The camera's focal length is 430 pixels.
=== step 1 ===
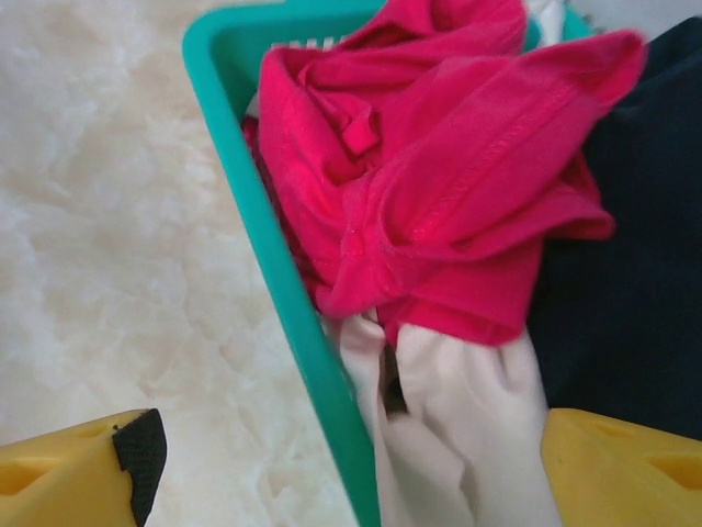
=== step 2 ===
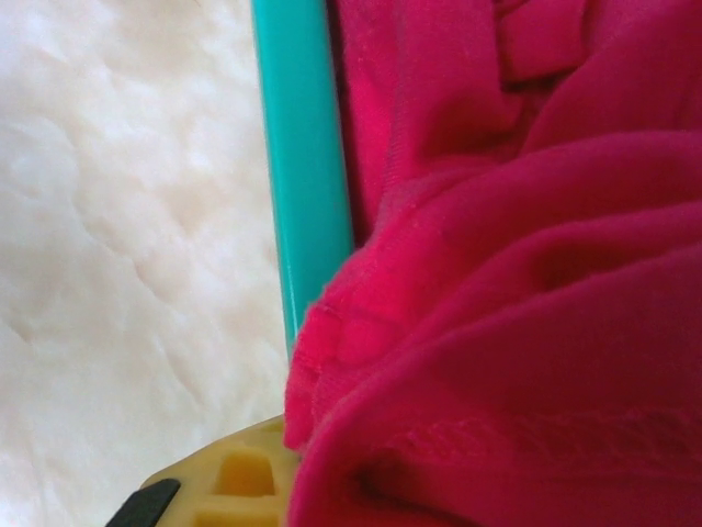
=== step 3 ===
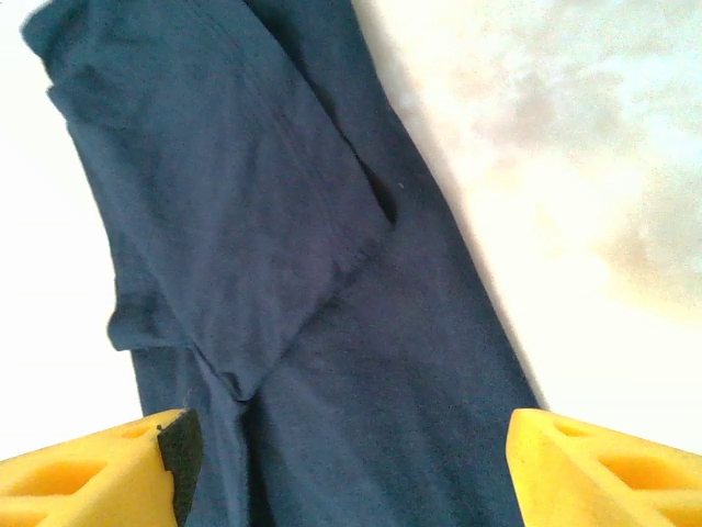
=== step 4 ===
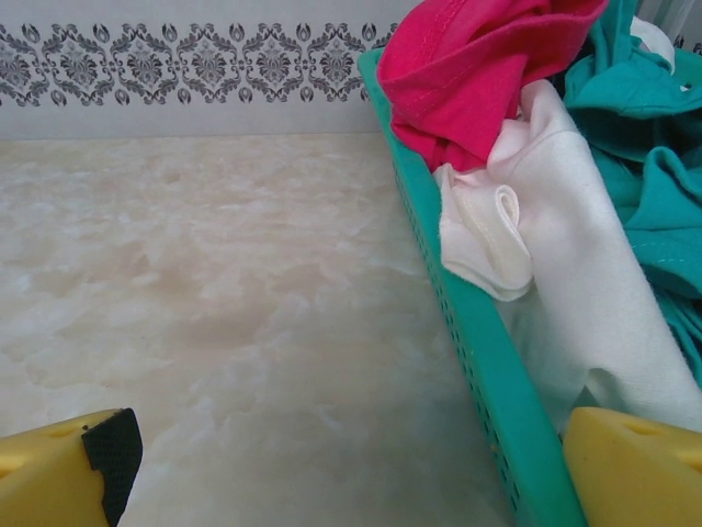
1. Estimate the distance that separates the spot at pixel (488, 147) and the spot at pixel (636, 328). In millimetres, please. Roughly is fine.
86
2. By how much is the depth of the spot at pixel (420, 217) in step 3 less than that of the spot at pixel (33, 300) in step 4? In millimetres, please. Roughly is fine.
111
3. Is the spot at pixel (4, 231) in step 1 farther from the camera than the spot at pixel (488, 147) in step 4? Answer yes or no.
yes
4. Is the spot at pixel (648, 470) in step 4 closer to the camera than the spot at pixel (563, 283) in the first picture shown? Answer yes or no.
yes
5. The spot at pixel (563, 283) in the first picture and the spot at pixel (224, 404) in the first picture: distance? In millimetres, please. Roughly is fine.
186
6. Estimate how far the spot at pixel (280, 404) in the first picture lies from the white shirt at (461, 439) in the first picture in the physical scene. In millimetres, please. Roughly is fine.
136
